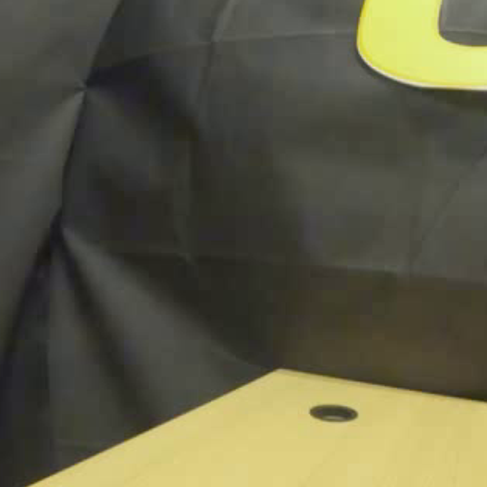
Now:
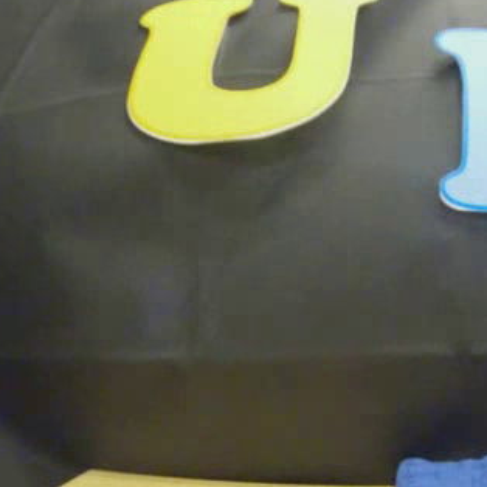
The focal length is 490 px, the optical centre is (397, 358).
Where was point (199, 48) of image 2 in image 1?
[422, 3]
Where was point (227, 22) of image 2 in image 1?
out of view
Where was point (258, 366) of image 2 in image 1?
[469, 290]
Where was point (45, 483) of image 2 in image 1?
[236, 378]
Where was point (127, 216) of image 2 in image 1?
[358, 143]
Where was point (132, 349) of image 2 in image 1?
[351, 262]
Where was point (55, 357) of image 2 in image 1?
[269, 263]
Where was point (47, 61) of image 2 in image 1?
out of view
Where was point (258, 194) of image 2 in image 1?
[484, 139]
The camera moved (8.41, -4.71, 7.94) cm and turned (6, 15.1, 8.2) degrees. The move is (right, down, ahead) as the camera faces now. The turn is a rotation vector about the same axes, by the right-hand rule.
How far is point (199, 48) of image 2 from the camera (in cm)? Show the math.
In image 1: (422, 3)
Lens distortion: too large to triangulate
Depth by eye ≈ 54.1 cm
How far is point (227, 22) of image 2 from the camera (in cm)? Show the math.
In image 1: out of view, so can't triangulate
Depth by eye ≈ 55.4 cm
